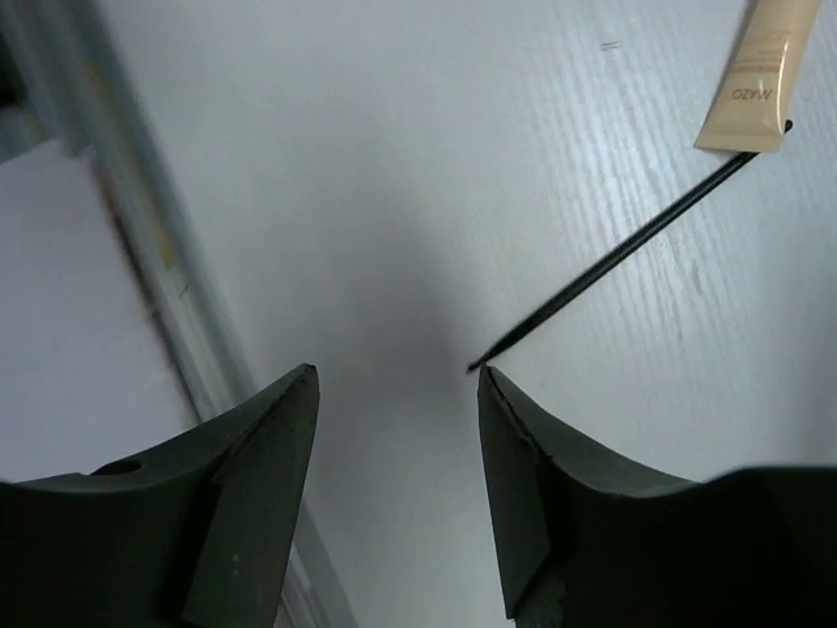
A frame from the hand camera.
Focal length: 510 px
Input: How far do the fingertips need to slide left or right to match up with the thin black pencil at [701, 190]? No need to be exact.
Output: For the thin black pencil at [701, 190]: 12 centimeters to the right.
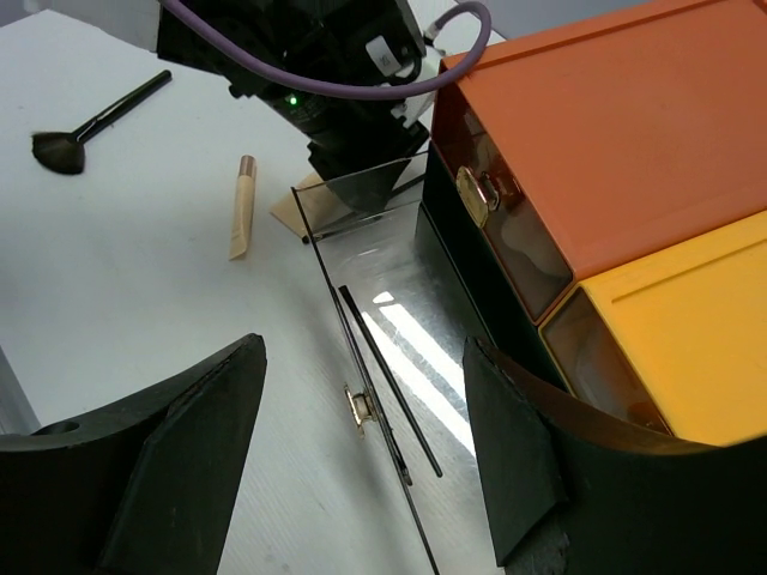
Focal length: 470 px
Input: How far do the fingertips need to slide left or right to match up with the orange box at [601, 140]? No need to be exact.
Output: For the orange box at [601, 140]: 13 centimeters to the right.
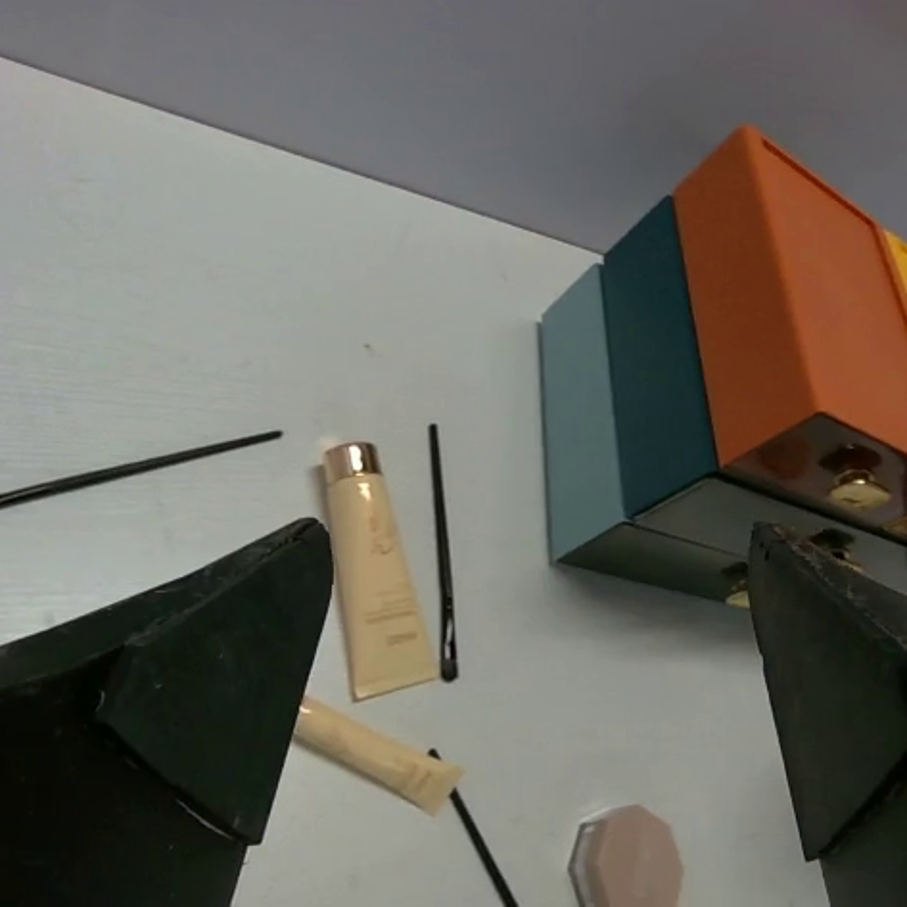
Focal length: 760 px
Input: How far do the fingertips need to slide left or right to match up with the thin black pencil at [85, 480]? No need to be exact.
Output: For the thin black pencil at [85, 480]: 24 centimeters to the left.
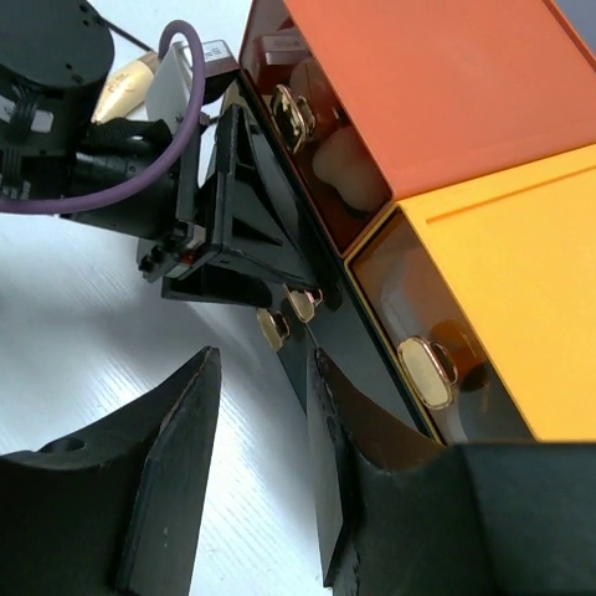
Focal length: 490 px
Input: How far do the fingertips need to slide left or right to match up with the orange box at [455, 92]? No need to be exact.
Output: For the orange box at [455, 92]: 11 centimeters to the right.
